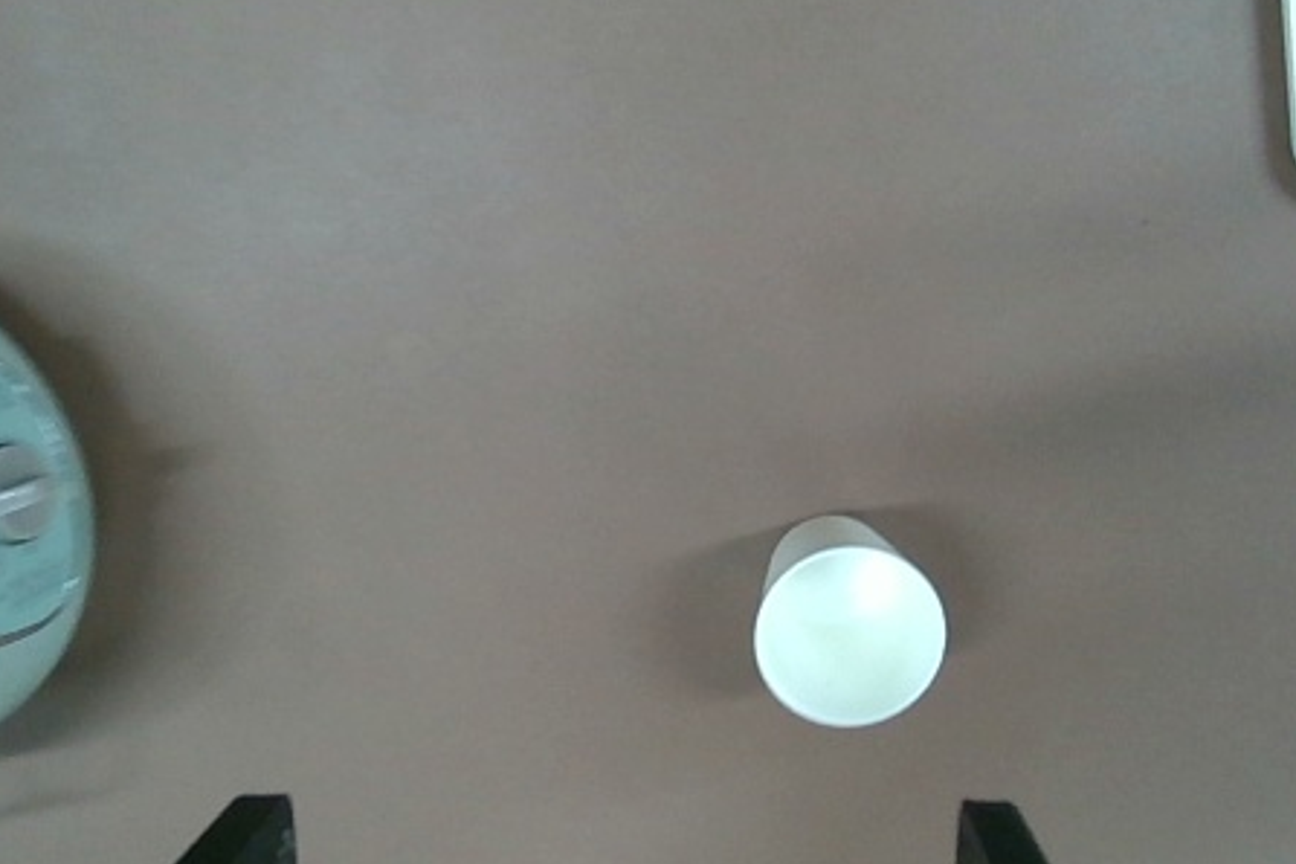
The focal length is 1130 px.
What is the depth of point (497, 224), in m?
0.505
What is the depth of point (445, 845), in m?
0.570
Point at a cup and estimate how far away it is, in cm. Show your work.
Pixel: (850, 619)
Edge pixels: (774, 693), (908, 560)
Span in pixels = √((908 − 774)² + (693 − 560)²) = 189 px
True span ≈ 7.6 cm
Distance = focal length × true span / span in pixels = 1130 × 7.6 / 189 = 45.4 cm
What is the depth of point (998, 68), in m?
0.486
